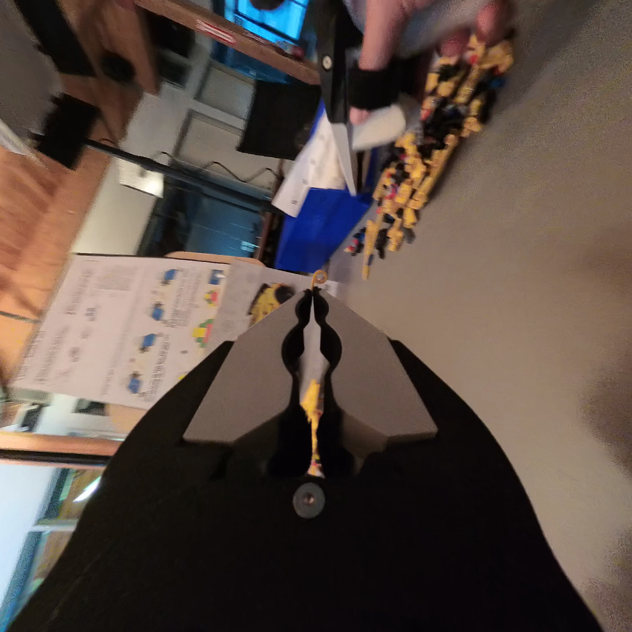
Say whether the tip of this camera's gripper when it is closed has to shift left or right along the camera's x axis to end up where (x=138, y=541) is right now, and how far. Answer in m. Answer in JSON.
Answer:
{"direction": "left", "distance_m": 0.030}

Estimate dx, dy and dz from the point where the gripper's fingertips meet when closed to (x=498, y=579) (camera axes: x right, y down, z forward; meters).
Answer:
(0.028, 0.055, -0.112)

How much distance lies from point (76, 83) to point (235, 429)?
525.8 centimetres

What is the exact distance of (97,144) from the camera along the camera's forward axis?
61.3 cm

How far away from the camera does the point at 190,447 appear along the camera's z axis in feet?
0.205

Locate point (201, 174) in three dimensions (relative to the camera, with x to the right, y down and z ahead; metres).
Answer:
(-1.802, -2.222, 4.177)

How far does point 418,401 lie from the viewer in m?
0.074

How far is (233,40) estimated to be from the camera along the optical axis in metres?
3.299

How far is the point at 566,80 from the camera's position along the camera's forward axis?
155 millimetres

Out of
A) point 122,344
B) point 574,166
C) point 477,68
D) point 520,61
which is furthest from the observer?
point 122,344

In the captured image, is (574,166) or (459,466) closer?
(459,466)

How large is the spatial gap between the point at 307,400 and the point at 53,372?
1.751ft

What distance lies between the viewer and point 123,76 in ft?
11.975

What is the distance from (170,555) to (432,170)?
301 millimetres

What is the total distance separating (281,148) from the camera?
1208 millimetres

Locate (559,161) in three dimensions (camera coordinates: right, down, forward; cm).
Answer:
(13.6, -8.6, 14.8)

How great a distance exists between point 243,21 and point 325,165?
243.76 inches

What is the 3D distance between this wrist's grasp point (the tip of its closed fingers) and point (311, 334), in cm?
30.8

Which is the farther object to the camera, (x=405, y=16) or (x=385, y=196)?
(x=385, y=196)

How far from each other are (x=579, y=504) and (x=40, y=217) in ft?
16.050

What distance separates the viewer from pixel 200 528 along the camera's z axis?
46 mm

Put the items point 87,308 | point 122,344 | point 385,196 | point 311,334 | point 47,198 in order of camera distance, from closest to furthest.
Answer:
point 385,196 < point 311,334 < point 122,344 < point 87,308 < point 47,198

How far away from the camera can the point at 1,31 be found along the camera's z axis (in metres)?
0.463

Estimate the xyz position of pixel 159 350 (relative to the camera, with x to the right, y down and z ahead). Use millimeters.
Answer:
(-281, 62, 475)

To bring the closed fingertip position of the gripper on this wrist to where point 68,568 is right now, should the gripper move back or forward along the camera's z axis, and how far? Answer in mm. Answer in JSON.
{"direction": "back", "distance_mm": 108}

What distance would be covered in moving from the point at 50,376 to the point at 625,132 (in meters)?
0.757

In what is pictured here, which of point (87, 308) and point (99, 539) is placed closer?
point (99, 539)
